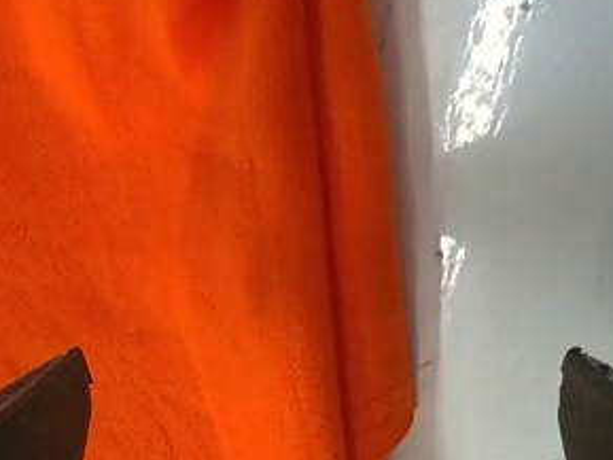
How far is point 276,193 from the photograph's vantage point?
0.17 meters

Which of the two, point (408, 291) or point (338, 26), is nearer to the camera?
point (338, 26)

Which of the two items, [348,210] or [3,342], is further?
[3,342]

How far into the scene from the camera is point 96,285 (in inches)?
7.57

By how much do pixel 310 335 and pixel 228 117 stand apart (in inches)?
1.88

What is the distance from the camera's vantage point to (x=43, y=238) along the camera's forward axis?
0.633 ft

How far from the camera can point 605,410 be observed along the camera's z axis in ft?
0.41

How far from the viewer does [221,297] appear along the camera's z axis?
0.573 ft

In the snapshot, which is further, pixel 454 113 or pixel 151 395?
pixel 151 395

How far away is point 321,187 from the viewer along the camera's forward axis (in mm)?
173

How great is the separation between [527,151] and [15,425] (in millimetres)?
106

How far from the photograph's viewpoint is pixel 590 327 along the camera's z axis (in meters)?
0.17

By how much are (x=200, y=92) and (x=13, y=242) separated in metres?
0.06

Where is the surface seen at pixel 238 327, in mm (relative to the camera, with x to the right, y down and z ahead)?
(-14, 21, 174)

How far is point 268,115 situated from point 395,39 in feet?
0.10

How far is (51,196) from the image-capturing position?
191mm

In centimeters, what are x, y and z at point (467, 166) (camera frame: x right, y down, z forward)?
(3.3, -1.3, 17.1)

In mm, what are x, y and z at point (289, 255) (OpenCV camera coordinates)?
(-3, 5, 168)

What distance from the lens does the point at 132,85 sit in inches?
7.04

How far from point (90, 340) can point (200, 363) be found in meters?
0.03
